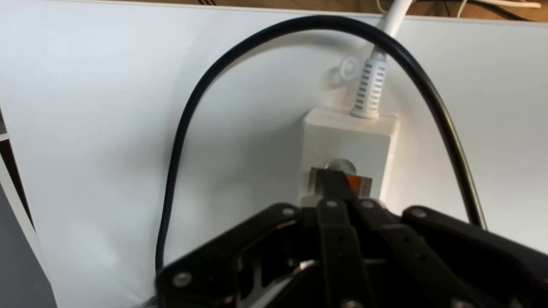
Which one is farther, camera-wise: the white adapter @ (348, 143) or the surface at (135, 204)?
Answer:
the surface at (135, 204)
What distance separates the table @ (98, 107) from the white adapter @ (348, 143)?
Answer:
217 mm
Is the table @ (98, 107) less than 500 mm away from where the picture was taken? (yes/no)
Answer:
yes
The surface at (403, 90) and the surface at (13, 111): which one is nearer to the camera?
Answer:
the surface at (403, 90)
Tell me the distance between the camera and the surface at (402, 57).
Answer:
148 mm
